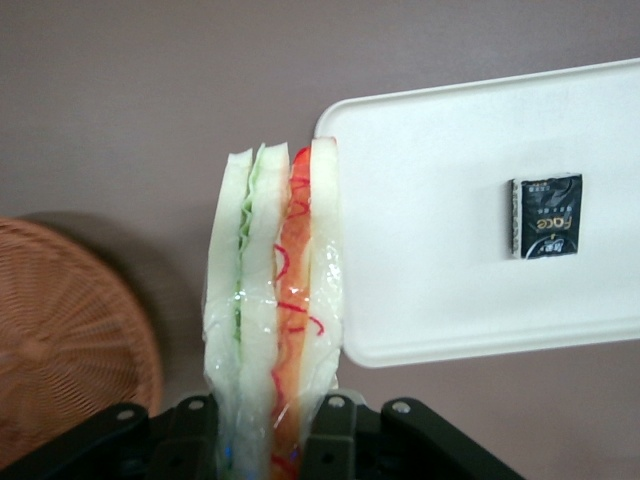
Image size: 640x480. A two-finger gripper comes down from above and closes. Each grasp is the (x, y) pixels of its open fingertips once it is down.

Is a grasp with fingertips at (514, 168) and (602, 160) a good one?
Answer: No

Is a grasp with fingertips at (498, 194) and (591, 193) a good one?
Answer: Yes

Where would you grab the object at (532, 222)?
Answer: [[501, 218], [586, 211]]

